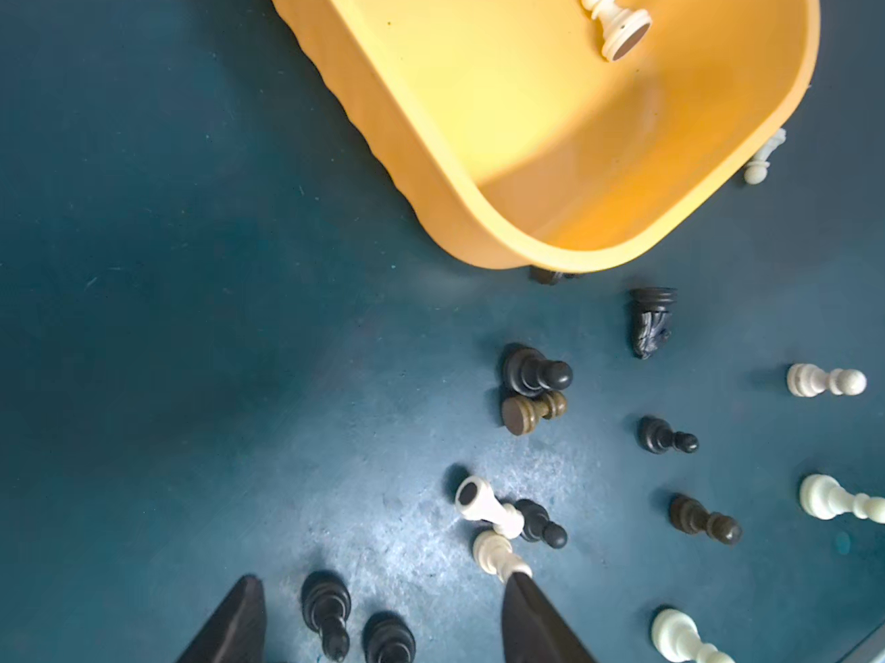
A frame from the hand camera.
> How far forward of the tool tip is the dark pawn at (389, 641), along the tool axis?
4.9 centimeters
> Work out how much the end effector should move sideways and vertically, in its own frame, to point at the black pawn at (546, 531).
right by 6.7 centimeters, down by 5.6 centimeters
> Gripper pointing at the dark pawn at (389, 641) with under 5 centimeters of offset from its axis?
no
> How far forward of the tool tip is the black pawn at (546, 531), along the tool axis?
7.2 centimeters
